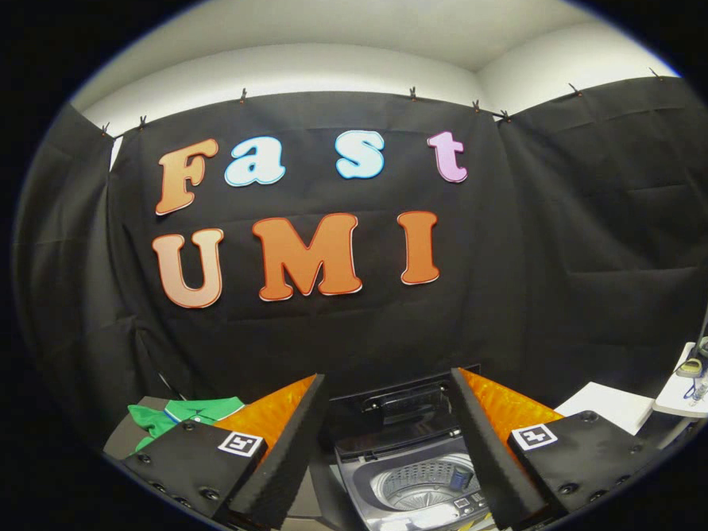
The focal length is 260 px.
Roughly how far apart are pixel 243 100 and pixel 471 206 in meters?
1.21

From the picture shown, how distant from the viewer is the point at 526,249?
106.1 centimetres

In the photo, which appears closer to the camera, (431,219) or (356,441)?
(356,441)

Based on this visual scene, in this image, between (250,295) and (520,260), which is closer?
(250,295)

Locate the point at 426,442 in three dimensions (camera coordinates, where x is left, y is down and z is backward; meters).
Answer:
(-0.157, 0.486, -0.466)

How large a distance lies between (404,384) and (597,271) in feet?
3.13

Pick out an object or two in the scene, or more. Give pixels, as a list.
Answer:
- washing machine (419, 486)
- small white side table (683, 401)
- green garment (178, 417)

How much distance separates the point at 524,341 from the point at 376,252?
907 millimetres

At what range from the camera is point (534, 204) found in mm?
990

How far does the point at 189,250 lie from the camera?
2.849 ft

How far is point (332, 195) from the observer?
947 mm

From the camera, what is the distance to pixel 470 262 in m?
1.04

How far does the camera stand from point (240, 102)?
34.86 inches

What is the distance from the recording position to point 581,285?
0.79m

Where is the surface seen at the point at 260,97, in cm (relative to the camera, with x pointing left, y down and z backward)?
(46.6, -88.6, -89.9)

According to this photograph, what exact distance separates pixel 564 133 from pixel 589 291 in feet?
2.82

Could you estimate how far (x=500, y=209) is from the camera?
1.06 m
